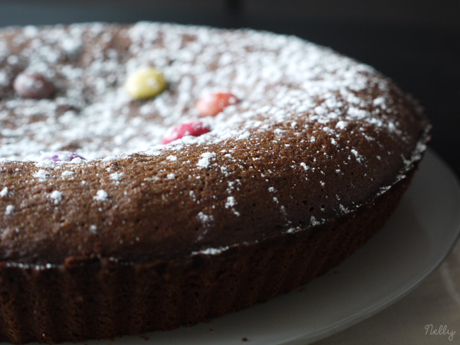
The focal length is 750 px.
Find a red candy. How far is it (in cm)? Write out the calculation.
Pixel: (185, 131)
Endpoints: (162, 137), (207, 126)
Apparent span = √((207 - 162)² + (137 - 126)²) = 46 px
Physical span ≈ 1.4 cm
Distance = focal length · physical span / apparent span = 750 · 1.4 / 46 = 22.8 cm
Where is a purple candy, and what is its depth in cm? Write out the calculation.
Pixel: (62, 156)
Endpoints: (41, 159), (83, 158)
Apparent span = √((83 - 41)² + (159 - 158)²) = 42 px
Physical span ≈ 1.2 cm
Distance = focal length · physical span / apparent span = 750 · 1.2 / 42 = 21.4 cm
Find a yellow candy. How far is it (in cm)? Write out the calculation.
Pixel: (146, 83)
Endpoints: (126, 88), (165, 79)
Apparent span = √((165 - 126)² + (88 - 79)²) = 40 px
Physical span ≈ 1.6 cm
Distance = focal length · physical span / apparent span = 750 · 1.6 / 40 = 30.0 cm
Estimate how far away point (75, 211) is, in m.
0.184
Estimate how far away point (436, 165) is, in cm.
26.2
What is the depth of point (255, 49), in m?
0.293
